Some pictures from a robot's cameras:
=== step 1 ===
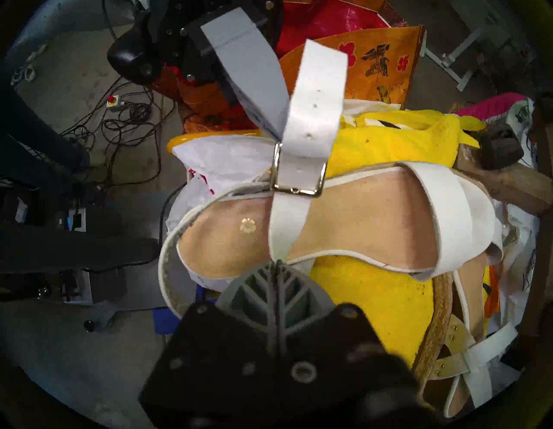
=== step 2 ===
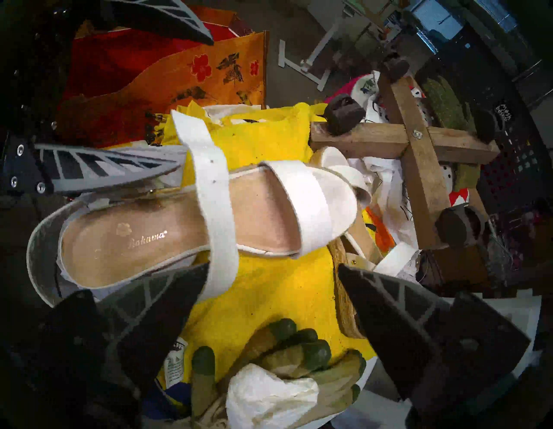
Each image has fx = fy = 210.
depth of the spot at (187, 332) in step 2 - 0.17 metres
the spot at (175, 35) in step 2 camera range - 0.11 metres
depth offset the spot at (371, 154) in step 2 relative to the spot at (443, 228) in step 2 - 0.09 metres
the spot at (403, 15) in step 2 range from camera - 1.42 metres
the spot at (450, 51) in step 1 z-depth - 1.46 metres
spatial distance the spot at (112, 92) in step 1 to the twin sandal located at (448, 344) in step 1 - 1.77 metres
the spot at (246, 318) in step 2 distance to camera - 0.20 metres
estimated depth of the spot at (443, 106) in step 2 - 0.33 metres
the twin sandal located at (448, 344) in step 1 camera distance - 0.16 metres
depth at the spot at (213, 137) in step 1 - 0.20 metres
